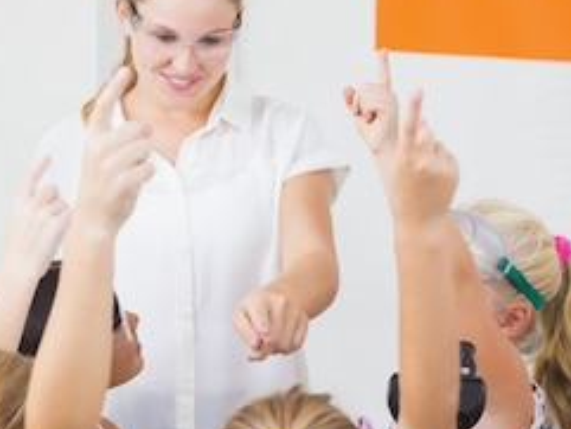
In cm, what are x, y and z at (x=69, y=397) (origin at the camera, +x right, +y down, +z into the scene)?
(-18, 15, 150)

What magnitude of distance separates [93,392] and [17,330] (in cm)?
39

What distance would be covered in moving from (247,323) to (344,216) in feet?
9.22

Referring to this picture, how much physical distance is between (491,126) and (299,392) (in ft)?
9.96

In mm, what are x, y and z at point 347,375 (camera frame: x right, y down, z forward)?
(165, 431, 4795)

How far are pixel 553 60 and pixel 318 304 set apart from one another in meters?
2.35

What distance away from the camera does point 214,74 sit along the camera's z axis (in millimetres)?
2389

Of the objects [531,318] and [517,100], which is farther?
[517,100]

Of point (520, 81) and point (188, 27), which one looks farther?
point (520, 81)

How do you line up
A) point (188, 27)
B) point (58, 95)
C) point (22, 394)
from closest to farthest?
point (22, 394), point (188, 27), point (58, 95)

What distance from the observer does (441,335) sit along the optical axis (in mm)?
1522

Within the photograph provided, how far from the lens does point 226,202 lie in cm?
246

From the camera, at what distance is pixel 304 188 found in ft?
8.11

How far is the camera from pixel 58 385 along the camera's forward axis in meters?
1.50

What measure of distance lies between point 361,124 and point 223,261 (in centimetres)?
97

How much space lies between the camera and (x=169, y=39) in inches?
92.7

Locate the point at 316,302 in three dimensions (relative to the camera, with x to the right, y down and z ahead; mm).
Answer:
(39, 112, 2282)

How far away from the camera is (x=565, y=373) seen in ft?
8.97

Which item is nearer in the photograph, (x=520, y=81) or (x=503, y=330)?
(x=503, y=330)

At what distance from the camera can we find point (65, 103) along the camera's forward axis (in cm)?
445

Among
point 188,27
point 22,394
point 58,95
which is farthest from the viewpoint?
point 58,95

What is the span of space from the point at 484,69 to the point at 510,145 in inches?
8.0

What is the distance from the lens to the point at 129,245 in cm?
249
